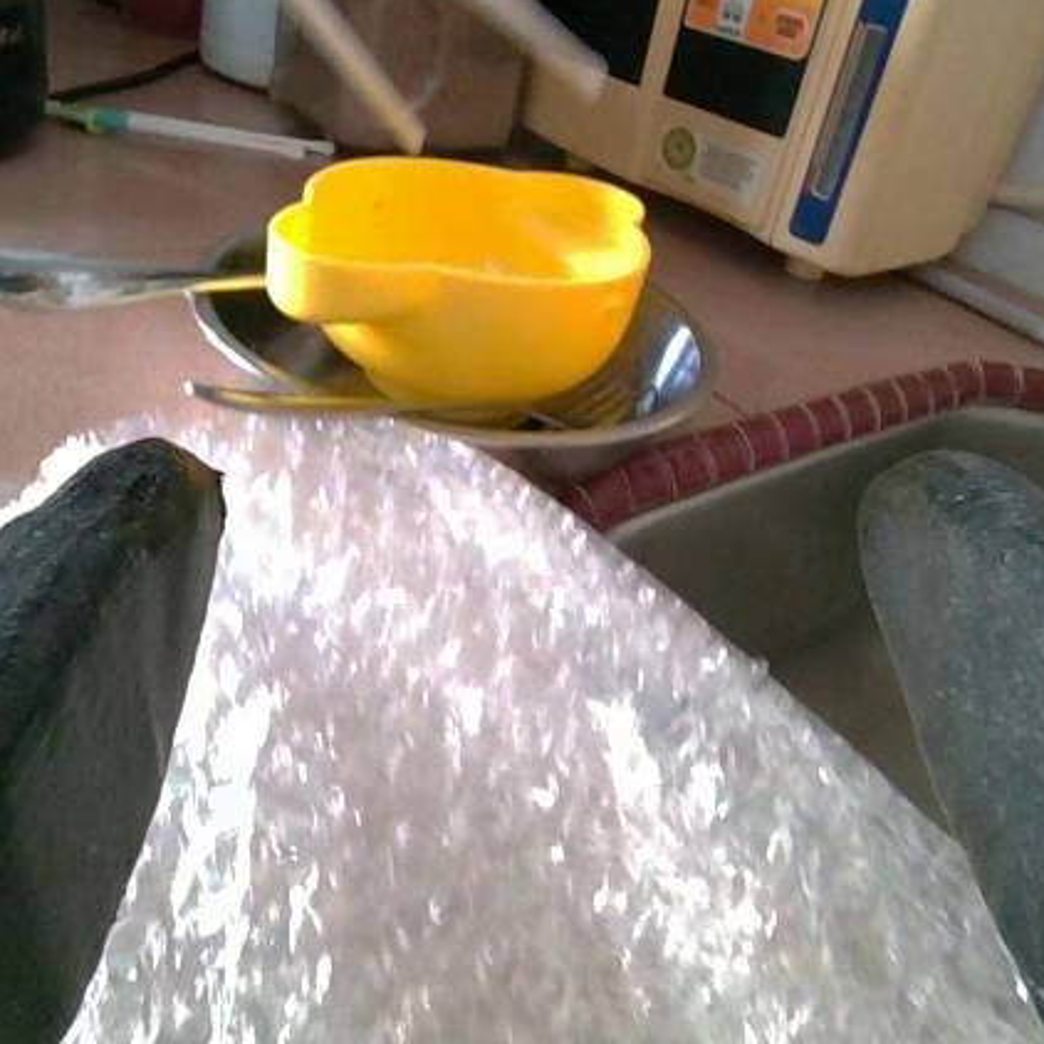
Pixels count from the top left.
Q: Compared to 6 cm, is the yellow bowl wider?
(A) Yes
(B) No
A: (A)
